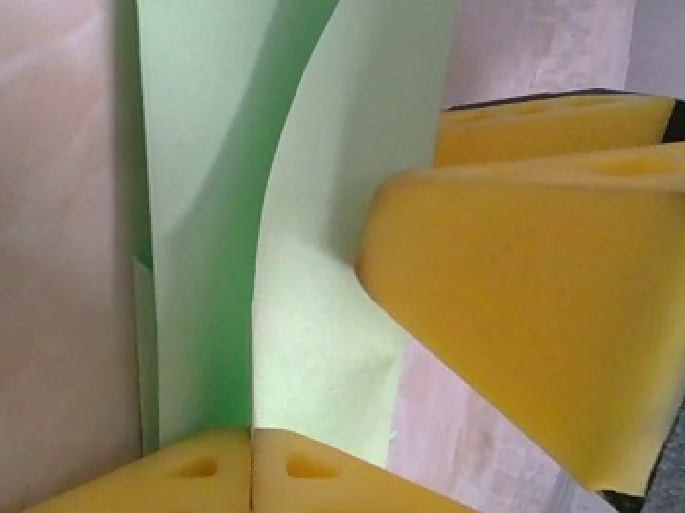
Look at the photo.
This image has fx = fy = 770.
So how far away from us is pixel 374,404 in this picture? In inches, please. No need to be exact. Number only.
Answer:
5
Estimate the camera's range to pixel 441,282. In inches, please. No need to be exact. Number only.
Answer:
4
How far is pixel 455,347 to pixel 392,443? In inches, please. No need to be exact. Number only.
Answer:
4
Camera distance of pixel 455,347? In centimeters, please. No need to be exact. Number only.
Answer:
9
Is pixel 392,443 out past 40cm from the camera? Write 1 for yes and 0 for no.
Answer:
0
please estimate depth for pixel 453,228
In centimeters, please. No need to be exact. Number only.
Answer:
9
